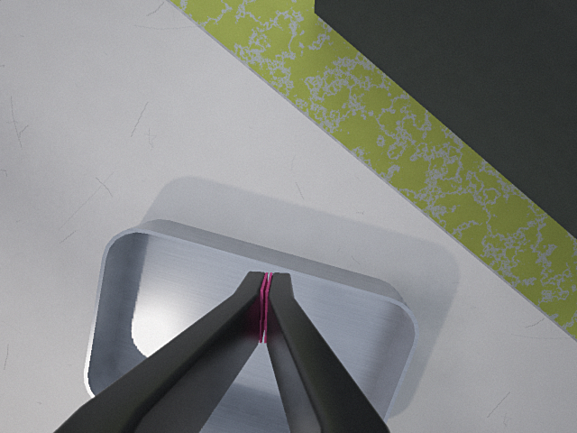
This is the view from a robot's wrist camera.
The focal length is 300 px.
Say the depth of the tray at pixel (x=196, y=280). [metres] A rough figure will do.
0.26
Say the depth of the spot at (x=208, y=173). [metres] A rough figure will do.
0.24
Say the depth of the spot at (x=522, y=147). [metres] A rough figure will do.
0.75
